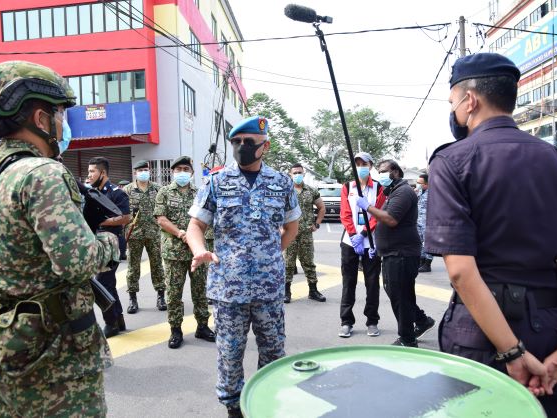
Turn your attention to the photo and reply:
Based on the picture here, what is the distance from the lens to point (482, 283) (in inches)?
62.3

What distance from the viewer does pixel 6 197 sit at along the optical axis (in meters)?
1.57

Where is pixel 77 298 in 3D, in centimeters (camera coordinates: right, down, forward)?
(-78, 35, 173)

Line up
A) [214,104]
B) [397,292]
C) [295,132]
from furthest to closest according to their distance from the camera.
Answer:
[295,132] > [214,104] > [397,292]

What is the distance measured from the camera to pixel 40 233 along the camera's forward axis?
1550 mm

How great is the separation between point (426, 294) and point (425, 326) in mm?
1997

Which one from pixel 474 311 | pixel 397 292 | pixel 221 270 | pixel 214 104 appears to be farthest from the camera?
pixel 214 104

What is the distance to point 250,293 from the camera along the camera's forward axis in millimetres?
2817

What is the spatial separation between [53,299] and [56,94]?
0.81 metres

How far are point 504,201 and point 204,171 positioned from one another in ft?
34.4

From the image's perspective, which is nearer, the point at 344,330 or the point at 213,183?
the point at 213,183

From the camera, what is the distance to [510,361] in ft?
5.25

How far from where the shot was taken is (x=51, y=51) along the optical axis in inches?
779

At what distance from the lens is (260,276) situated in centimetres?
284

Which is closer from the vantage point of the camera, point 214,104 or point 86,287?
point 86,287

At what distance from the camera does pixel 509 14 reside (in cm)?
3990

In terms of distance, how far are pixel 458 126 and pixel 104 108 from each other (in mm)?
19192

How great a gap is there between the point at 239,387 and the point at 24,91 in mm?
2117

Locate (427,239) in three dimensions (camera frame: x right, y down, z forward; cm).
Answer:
(56, 12, 172)

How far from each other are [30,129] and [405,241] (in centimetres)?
332

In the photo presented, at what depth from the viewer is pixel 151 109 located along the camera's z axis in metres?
19.0

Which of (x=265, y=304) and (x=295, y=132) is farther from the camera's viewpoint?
(x=295, y=132)

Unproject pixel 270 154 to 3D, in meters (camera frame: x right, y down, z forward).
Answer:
(-0.94, -6.30, 52.18)
